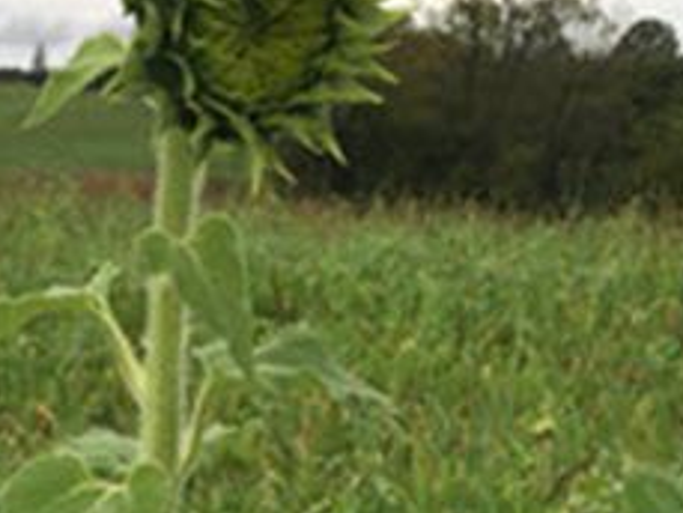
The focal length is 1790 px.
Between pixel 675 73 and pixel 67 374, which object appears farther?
pixel 675 73

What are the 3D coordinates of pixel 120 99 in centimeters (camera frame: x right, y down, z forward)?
(-17, -12, 137)

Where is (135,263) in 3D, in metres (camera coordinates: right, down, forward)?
(-0.15, 0.01, 1.33)

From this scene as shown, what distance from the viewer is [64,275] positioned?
9.10 m

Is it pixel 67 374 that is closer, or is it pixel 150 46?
pixel 150 46

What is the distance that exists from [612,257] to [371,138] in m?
17.8

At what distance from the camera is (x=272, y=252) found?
946 cm

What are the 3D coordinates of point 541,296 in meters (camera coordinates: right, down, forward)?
(0.86, 0.18, 7.85)

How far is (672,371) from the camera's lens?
6192 millimetres

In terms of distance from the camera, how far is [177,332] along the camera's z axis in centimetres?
149

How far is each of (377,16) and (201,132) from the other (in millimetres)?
162

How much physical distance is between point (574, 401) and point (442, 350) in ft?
2.90

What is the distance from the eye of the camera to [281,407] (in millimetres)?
4847

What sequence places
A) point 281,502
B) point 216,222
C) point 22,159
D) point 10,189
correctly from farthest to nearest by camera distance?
point 22,159
point 10,189
point 281,502
point 216,222

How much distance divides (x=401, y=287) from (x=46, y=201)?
5991 mm

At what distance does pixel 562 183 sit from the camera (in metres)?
26.4

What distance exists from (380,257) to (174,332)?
25.4 ft

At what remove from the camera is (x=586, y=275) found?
8.48 meters

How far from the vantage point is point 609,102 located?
2896cm

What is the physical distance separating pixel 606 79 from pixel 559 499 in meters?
25.3

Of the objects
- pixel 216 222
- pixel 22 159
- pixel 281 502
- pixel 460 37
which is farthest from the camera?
pixel 22 159

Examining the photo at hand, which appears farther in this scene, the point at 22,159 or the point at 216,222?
the point at 22,159

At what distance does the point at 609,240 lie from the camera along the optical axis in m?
10.4
